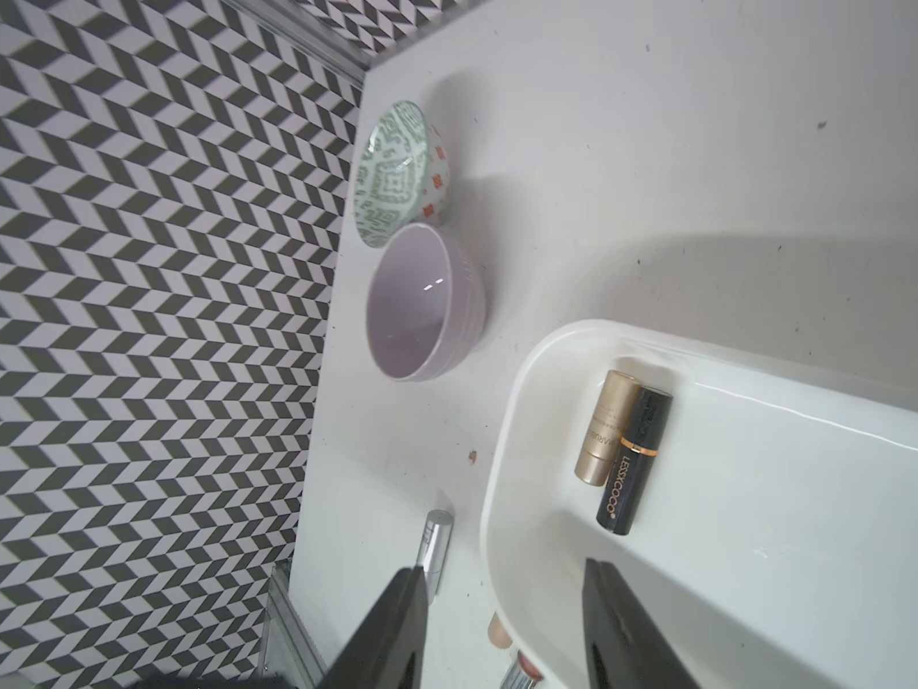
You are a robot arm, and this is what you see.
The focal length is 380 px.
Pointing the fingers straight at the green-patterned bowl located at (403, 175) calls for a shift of 8 centimeters left and 7 centimeters up.
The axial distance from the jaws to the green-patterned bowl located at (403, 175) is 35 centimeters.
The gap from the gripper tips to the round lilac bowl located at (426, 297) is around 27 centimeters.
